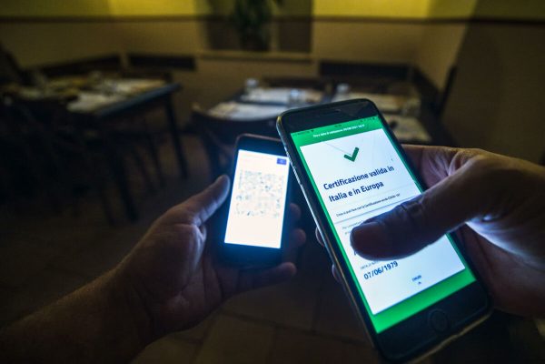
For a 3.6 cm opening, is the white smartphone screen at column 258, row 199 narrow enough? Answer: no
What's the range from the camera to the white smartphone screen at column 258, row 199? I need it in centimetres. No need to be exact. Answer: 30 cm
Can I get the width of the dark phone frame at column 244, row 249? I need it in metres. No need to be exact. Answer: 0.06 m
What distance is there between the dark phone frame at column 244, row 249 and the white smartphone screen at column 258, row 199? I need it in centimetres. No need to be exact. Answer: 5 cm
